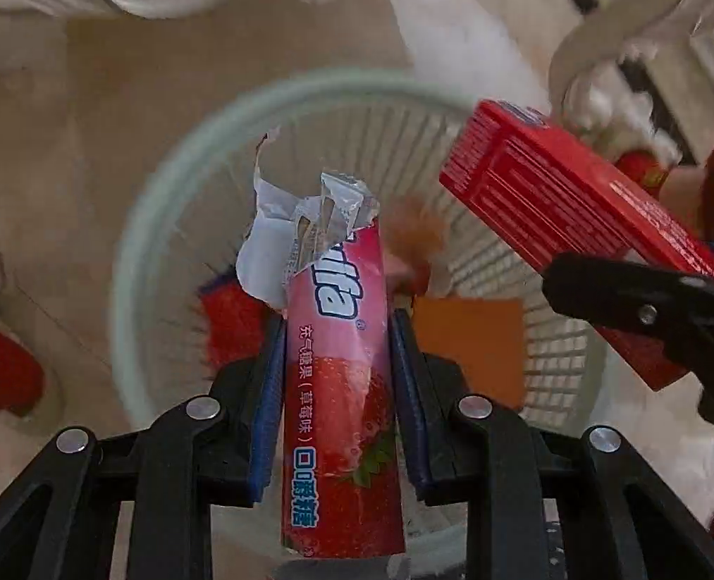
### From this vantage point, how far off is the spot at pixel (570,1)?
A: 35.8 centimetres B: 57.5 centimetres C: 92.5 centimetres D: 148.6 centimetres
B: 57.5 centimetres

### how much behind the spot at pixel (340,161) is the spot at pixel (402,50)
A: 23.4 centimetres B: 99.9 centimetres C: 48.3 centimetres
A: 23.4 centimetres

### i need the depth for the spot at pixel (82,58)
A: 19.3 centimetres B: 28.7 centimetres C: 42.7 centimetres D: 63.5 centimetres
C: 42.7 centimetres

### How far do you reckon the spot at pixel (402,50) is from the spot at pixel (340,161)?
A: 17.5 centimetres B: 33.3 centimetres
B: 33.3 centimetres

### From this vantage point, how far off is the spot at pixel (687,199)?
A: 18.4 centimetres B: 29.9 centimetres C: 48.7 centimetres
B: 29.9 centimetres

### what is distance of the spot at pixel (184,191) to the camera
A: 71.7 centimetres B: 19.0 centimetres C: 36.9 centimetres D: 9.8 centimetres
B: 19.0 centimetres

